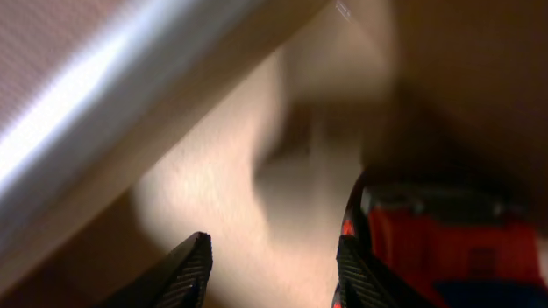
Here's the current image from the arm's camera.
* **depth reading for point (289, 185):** 0.13 meters
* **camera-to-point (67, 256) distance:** 0.14 meters
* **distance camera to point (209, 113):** 0.12 meters
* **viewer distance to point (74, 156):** 0.13 meters
